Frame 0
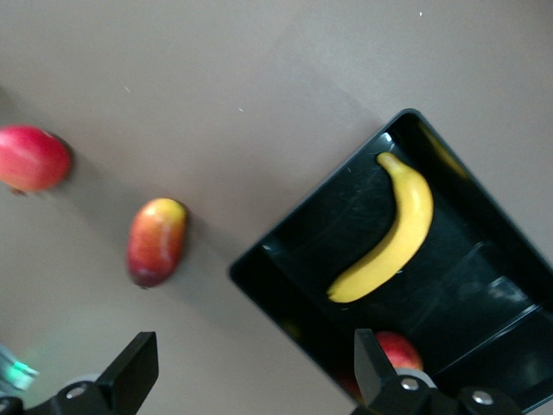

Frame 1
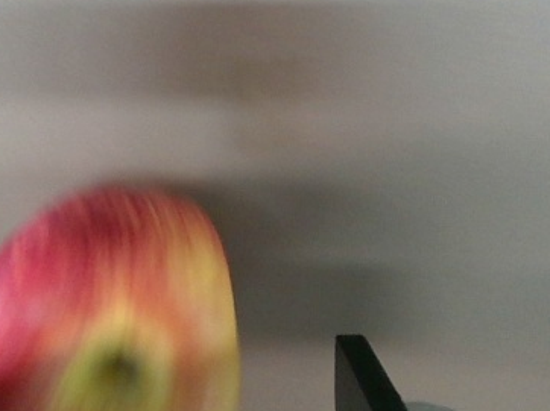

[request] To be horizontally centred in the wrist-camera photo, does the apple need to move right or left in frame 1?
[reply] Right.
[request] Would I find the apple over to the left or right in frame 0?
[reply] Right.
